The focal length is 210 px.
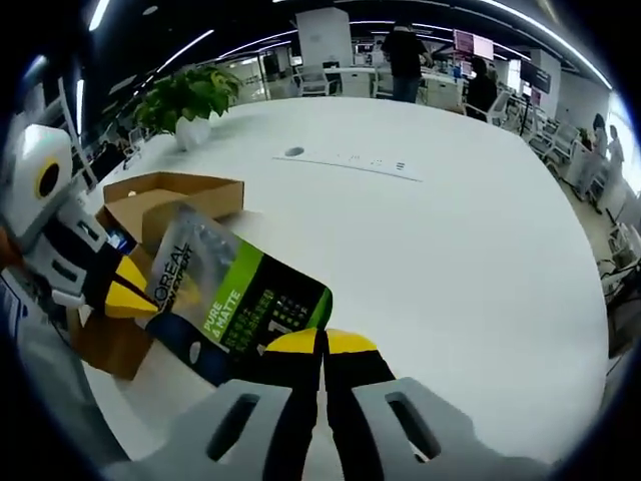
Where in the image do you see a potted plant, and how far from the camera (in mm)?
(185,95), 424 mm

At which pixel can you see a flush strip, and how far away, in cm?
(371, 165), 34.4 cm

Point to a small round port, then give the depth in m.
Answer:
[293, 152], 0.410 m

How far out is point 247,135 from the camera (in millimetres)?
545

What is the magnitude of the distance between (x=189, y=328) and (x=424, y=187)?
335 mm

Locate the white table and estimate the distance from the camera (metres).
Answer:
(431, 229), 0.233 metres

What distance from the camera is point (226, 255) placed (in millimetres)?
135

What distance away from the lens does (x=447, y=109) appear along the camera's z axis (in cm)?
196.6

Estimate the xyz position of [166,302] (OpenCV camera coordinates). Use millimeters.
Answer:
(-119, 50, 125)

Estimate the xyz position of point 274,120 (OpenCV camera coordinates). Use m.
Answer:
(-0.153, -0.384, 0.610)

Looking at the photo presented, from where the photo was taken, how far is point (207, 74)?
43.5 cm

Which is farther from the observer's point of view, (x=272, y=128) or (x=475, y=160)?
(x=272, y=128)

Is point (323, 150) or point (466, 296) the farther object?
point (323, 150)

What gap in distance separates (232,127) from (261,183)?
1.603 ft

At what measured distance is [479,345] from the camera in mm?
134

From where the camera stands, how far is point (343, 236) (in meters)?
0.24

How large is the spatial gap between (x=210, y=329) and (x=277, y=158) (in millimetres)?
357

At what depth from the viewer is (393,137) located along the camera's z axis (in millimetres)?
423

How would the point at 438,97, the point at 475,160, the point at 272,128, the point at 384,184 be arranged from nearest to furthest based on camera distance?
the point at 384,184 → the point at 475,160 → the point at 272,128 → the point at 438,97

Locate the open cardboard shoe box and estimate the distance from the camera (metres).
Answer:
(170, 195), 0.327 metres

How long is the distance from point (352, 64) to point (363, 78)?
2716 mm

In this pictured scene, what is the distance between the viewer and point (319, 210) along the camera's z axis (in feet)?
0.91
